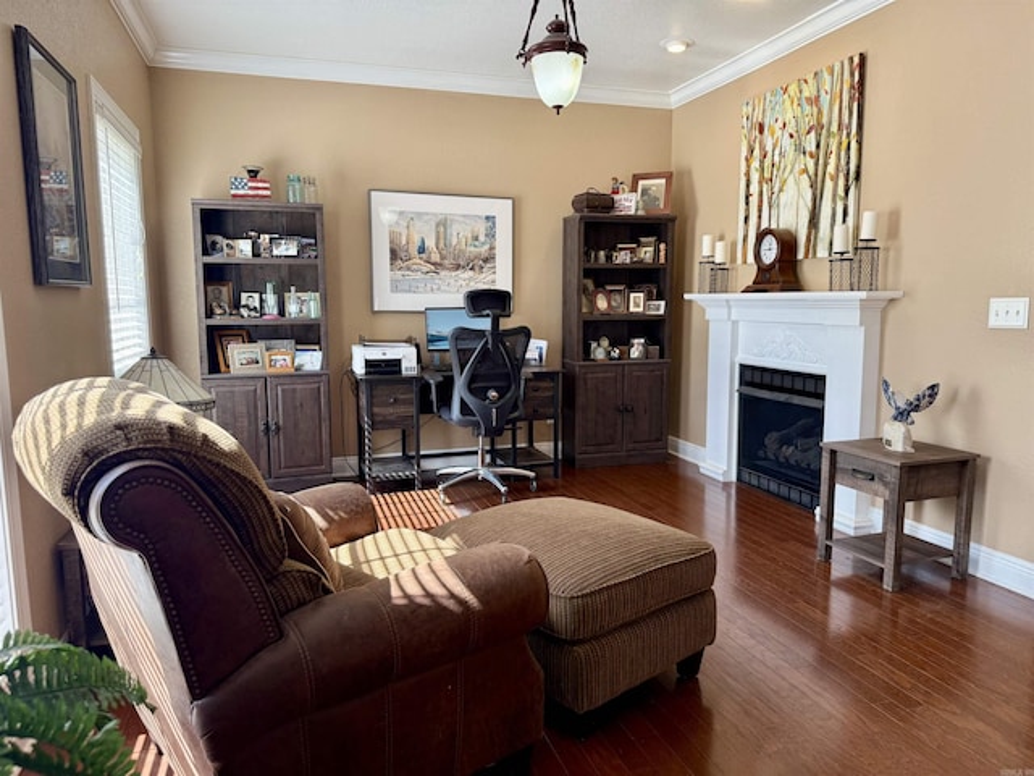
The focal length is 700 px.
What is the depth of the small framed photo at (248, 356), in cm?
435.5
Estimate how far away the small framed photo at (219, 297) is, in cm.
445.3
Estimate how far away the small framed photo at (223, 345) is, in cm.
446.9
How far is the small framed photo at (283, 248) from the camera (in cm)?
444.5
